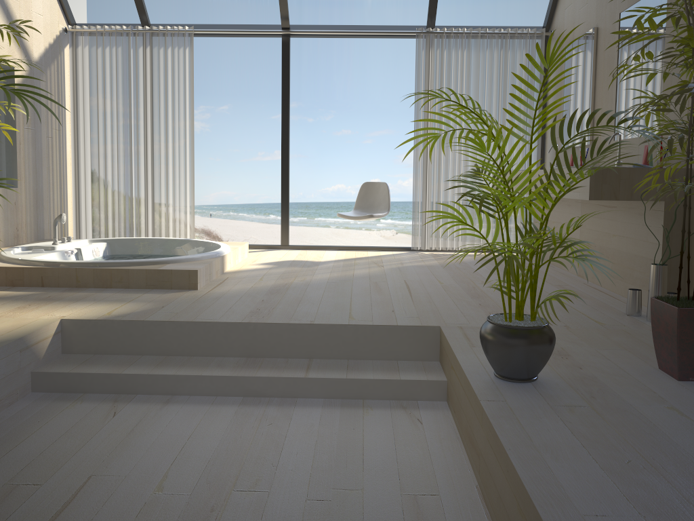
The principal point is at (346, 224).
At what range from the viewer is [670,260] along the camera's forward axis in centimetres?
320

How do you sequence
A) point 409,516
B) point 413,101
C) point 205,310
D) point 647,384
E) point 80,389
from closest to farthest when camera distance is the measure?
point 409,516, point 647,384, point 80,389, point 205,310, point 413,101

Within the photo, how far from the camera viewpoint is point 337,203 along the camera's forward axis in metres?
16.1

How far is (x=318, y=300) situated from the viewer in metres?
3.44

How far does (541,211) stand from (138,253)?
4074 mm

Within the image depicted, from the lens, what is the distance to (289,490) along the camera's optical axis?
1.85 meters

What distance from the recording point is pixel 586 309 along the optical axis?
3.28 meters

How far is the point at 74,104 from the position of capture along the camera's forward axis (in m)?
5.74

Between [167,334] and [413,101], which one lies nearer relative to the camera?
[167,334]

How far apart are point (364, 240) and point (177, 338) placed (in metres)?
13.3

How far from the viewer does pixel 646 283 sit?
133 inches

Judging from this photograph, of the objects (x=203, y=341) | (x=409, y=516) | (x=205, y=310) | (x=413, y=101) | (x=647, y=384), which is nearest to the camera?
(x=409, y=516)

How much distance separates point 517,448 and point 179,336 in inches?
72.1

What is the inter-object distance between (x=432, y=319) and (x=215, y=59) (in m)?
13.7

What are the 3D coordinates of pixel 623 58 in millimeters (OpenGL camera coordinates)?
(1857, 1114, -4034)

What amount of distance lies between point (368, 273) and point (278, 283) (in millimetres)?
775

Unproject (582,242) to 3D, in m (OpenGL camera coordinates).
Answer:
(0.80, -0.06, -2.05)

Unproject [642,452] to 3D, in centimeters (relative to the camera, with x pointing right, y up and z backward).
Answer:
(76, -59, -155)

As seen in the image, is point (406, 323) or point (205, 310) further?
point (205, 310)

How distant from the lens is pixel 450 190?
572cm

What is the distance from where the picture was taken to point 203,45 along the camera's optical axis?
598 inches

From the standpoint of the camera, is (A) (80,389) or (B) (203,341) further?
(B) (203,341)

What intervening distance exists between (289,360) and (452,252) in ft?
10.6
